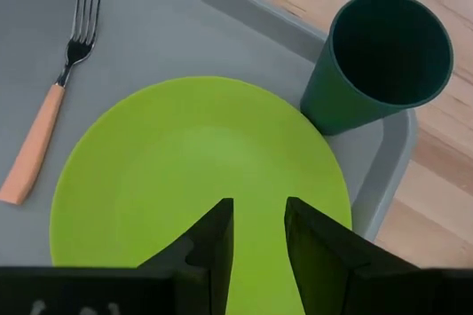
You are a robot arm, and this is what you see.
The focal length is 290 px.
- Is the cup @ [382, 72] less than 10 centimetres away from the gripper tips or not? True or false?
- false
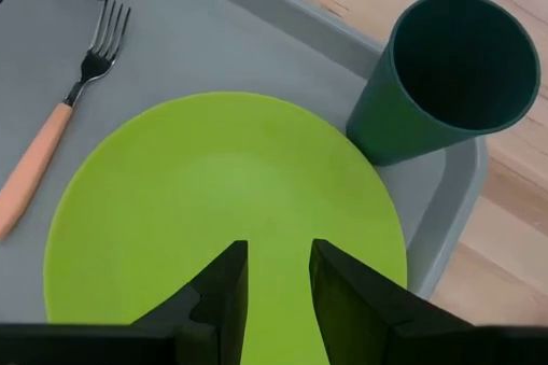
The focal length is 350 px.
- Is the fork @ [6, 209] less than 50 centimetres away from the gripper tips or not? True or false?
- true
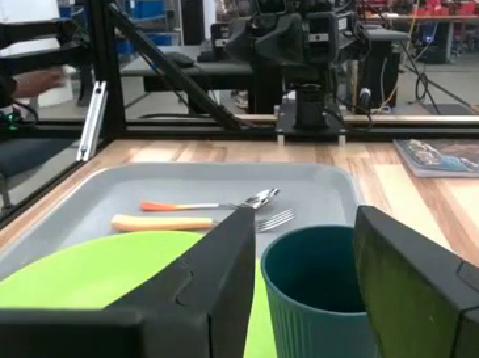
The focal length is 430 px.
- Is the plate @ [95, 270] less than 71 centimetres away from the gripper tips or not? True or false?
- true
